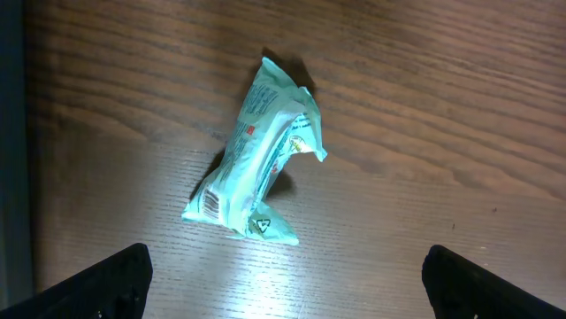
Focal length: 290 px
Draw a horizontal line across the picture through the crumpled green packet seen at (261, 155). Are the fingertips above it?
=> no
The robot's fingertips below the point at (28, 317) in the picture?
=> no
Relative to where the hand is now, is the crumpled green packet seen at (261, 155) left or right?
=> left
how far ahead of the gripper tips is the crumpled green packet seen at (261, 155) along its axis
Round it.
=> approx. 8 cm
